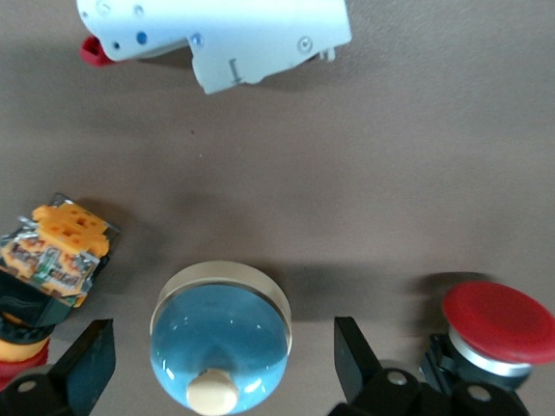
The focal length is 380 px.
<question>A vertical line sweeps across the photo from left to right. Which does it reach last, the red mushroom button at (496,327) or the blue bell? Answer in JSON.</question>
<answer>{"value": "the red mushroom button"}</answer>
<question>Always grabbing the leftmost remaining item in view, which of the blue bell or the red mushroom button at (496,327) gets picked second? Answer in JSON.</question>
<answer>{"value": "the red mushroom button"}</answer>
